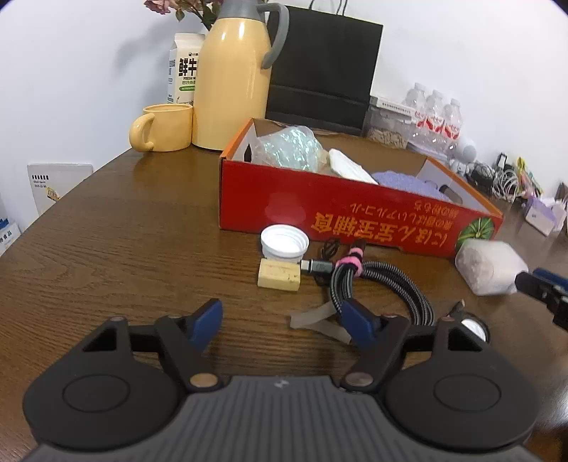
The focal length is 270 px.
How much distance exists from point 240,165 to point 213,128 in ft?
0.871

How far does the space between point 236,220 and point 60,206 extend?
9.23 inches

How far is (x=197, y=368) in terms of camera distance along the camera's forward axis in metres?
0.065

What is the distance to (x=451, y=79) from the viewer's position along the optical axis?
1.786 feet

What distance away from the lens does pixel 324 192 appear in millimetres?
222

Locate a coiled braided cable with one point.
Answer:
[385,280]

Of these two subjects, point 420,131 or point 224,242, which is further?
point 420,131

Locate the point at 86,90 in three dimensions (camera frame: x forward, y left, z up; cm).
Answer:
(57.0, 62.2, 46.8)

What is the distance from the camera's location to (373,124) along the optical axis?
54.5cm

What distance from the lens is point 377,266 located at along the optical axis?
0.716 feet

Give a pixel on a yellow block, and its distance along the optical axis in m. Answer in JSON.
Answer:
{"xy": [279, 279], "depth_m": 0.192}

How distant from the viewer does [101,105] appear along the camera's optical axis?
0.606m

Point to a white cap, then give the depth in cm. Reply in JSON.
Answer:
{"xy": [284, 242], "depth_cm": 22.2}

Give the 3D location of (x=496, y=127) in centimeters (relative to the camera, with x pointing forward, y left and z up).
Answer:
(60.0, -70.2, 36.2)

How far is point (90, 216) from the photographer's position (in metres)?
0.235

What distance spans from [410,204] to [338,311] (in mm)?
126

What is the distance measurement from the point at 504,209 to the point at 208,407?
0.793 metres

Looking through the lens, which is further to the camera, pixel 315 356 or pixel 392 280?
pixel 392 280

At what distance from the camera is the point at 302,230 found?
0.813 ft

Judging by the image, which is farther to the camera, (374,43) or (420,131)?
(420,131)
